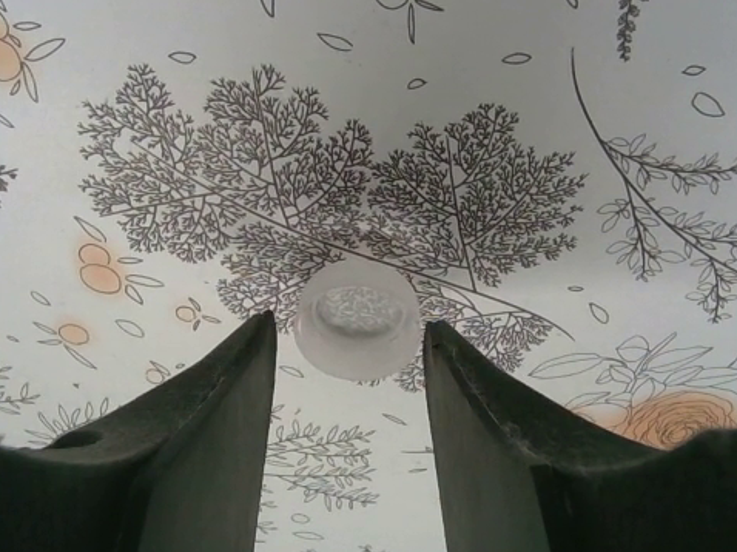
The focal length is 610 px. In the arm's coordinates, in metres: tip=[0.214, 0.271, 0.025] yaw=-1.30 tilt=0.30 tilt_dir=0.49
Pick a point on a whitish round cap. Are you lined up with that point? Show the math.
Whitish round cap: pixel (356, 318)
Spot straight below the gripper: (352, 302)
Gap right in the image ≈ 0.002 m
Gap up in the image ≈ -0.004 m
Image right, in the arm's axes = (cos(yaw), sin(yaw)) = (cos(-1.30), sin(-1.30)) = (0.267, -0.964)
Image up, in the arm's axes = (-sin(yaw), cos(yaw)) = (0.964, 0.267)
Move = gap right × image right + gap up × image up = 0.002 × (0.267, -0.964) + (-0.004) × (0.964, 0.267) = (-0.003, -0.003) m
Target = tip + move = (0.214, 0.271) + (-0.003, -0.003) = (0.211, 0.268) m
Length of the move = √((-0.003)² + (-0.003)²) = 0.004 m
Lined up (within 0.02 m)? 0.004 < 0.02, so yes
